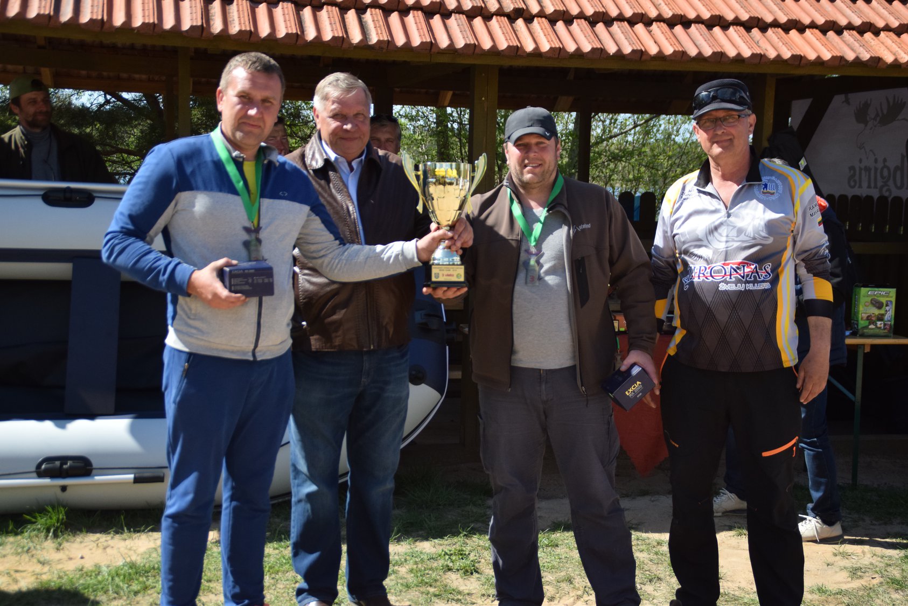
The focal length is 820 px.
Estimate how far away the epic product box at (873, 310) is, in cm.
507.4
